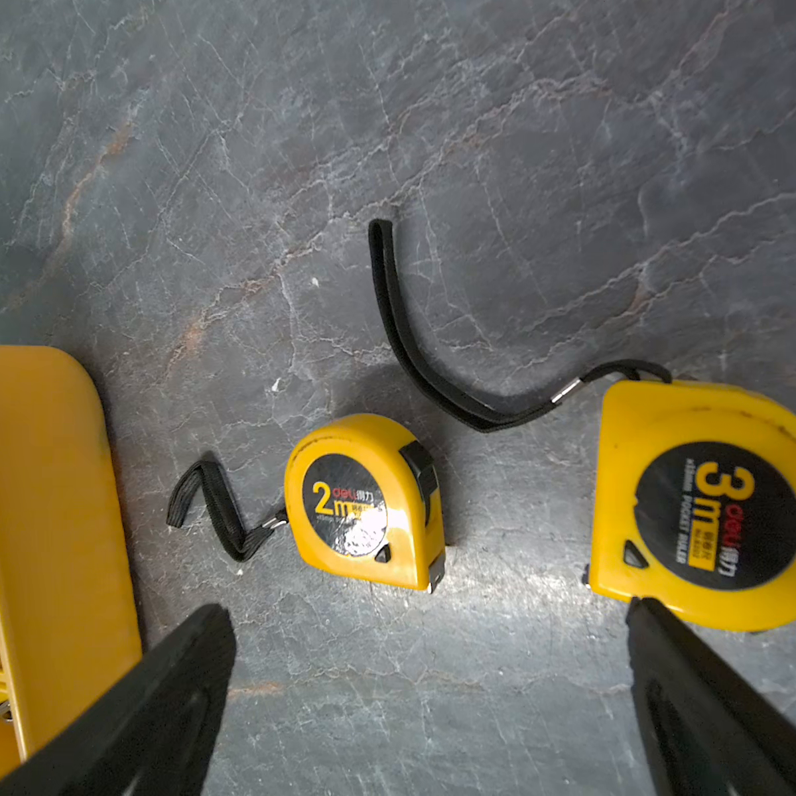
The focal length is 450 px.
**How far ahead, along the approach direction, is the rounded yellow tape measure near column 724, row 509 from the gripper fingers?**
Approx. 2.3 centimetres.

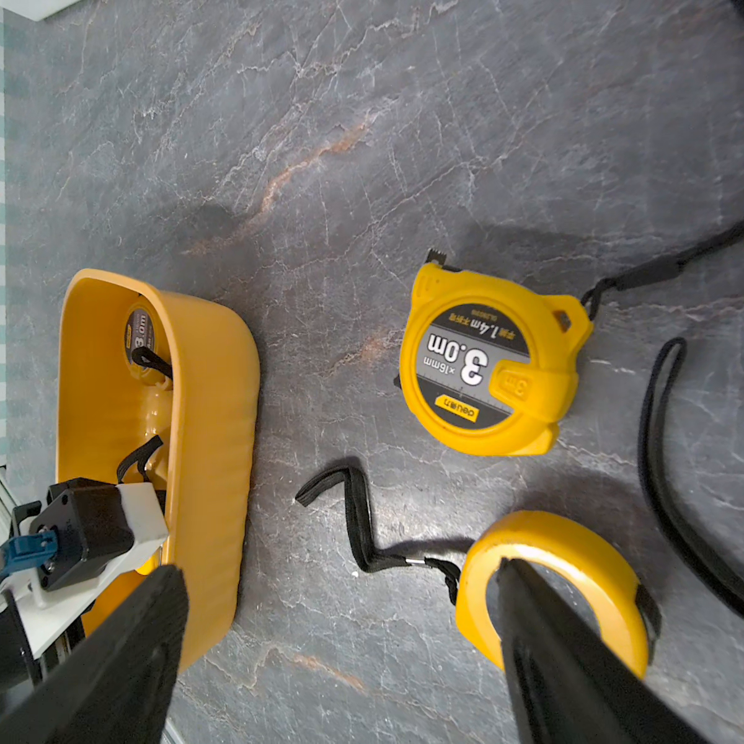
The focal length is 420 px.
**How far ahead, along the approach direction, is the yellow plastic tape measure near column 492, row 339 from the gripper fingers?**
Approx. 6.7 centimetres.

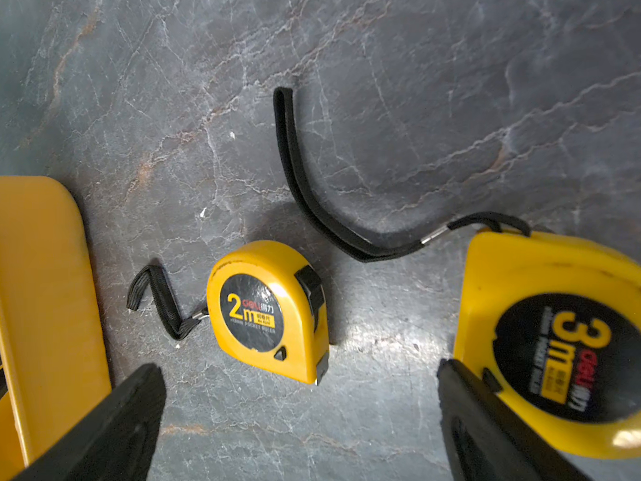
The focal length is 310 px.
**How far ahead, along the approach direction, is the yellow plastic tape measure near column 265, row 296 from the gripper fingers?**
Approx. 4.3 centimetres.

